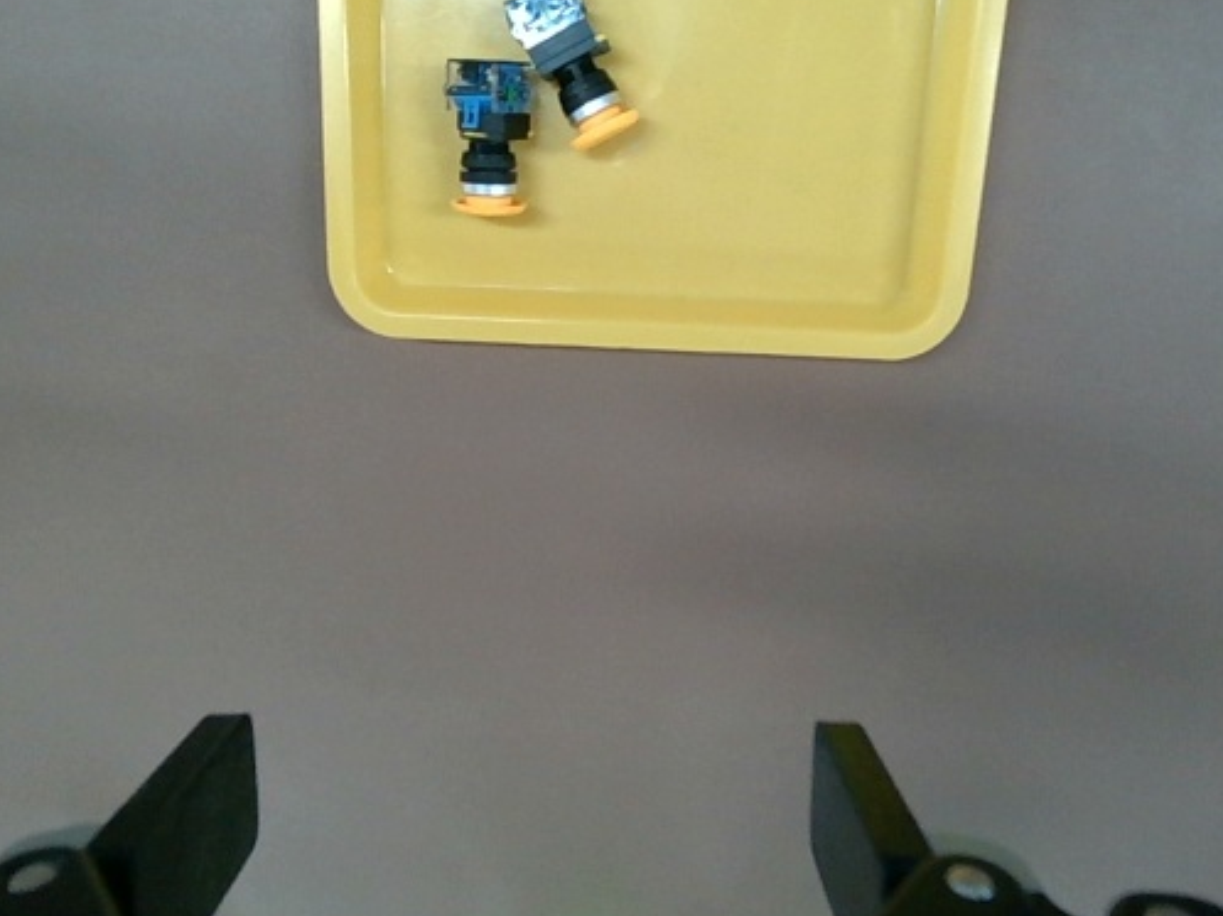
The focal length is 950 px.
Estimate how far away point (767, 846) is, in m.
0.610
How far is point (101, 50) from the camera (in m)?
0.501
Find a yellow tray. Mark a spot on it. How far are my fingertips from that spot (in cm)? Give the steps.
Where the fingertips would meet: at (542, 742), depth ≈ 16.4 cm
Yellow tray: at (796, 99), depth ≈ 49.3 cm
Forward = object depth - fingertip depth = 49.3 - 16.4 = 32.9 cm
Right of the fingertips ≈ 11.0 cm
Down from the fingertips ≈ -21.4 cm
Total distance = √(forward² + right² + down²) = √(32.9² + 11.0² + (-21.4)²) = 40.8 cm
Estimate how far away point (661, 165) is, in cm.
50.5
